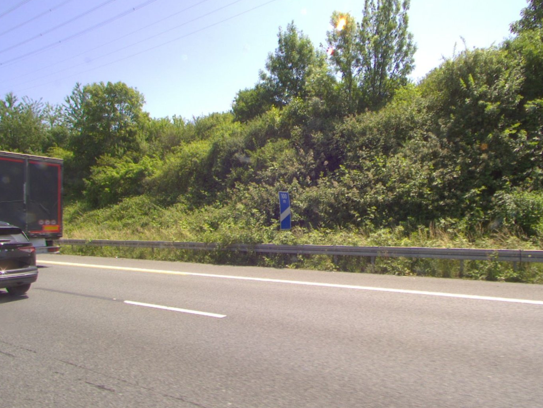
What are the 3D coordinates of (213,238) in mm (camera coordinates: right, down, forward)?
(-2430, 1402, 16300)

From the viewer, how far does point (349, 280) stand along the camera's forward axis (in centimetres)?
1038

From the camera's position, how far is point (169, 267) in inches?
547

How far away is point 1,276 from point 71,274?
4.43 metres

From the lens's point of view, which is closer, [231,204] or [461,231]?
[461,231]

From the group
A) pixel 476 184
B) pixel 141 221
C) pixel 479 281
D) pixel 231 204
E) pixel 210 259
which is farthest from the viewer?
pixel 141 221

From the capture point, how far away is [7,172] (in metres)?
13.1

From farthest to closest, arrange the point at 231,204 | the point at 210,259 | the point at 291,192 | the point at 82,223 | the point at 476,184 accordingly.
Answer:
the point at 82,223
the point at 231,204
the point at 291,192
the point at 210,259
the point at 476,184

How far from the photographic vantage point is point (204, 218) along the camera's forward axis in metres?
19.7

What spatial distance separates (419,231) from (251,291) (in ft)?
25.6

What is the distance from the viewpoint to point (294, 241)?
14.1m

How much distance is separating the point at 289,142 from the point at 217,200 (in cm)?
522

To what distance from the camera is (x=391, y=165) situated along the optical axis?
16290 millimetres

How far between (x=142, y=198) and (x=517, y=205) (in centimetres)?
2149

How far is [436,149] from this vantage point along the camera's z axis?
1552 centimetres

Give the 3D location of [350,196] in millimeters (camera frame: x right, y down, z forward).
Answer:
(3224, -312, 15771)

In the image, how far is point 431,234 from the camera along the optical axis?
12.2m

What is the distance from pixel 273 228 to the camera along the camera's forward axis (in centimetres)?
1568

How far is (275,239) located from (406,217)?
5.12 metres

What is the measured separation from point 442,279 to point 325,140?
11.1 m

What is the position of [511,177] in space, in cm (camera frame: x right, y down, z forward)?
(885, -93, 1417)

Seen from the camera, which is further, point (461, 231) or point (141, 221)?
point (141, 221)

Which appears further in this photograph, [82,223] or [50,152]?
[50,152]
